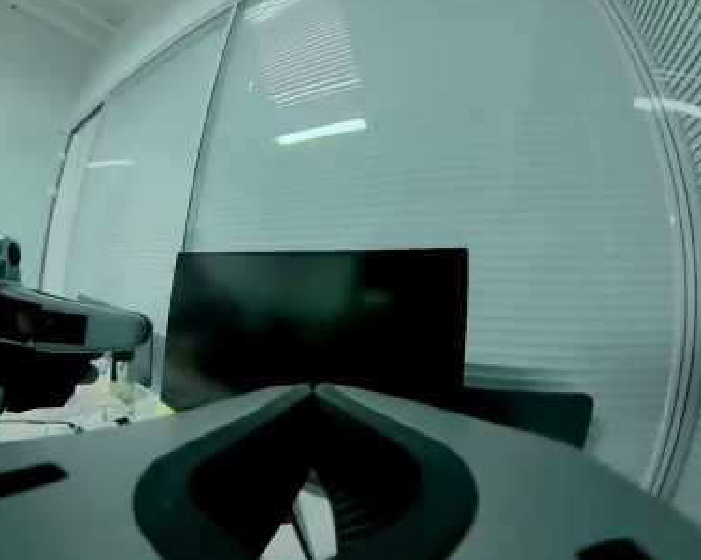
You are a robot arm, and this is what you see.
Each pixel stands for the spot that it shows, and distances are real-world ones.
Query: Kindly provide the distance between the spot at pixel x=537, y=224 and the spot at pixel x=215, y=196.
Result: roughly 0.81 meters
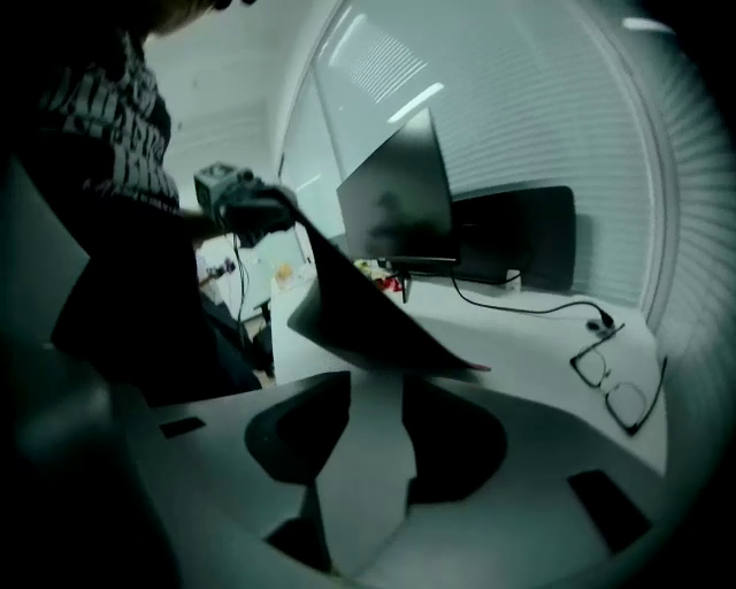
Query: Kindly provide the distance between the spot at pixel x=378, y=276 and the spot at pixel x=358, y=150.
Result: roughly 0.66 meters
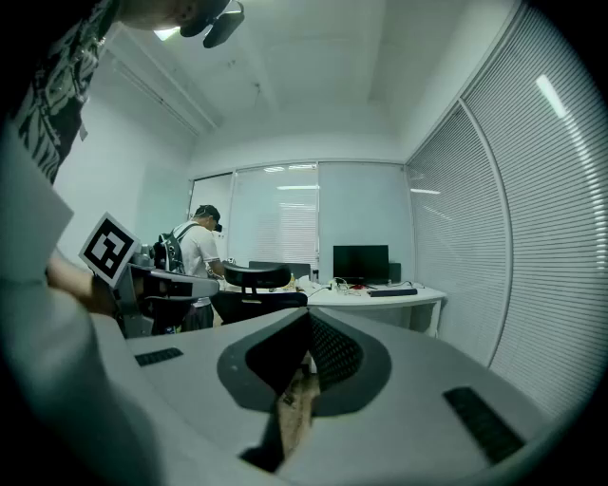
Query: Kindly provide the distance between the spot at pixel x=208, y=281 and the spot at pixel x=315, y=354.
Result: roughly 0.18 meters
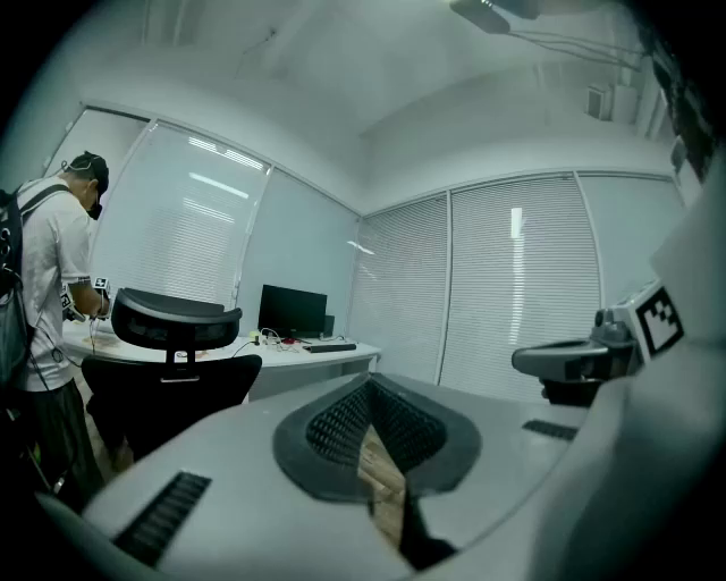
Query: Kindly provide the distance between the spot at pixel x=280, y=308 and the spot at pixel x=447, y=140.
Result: roughly 1.29 meters
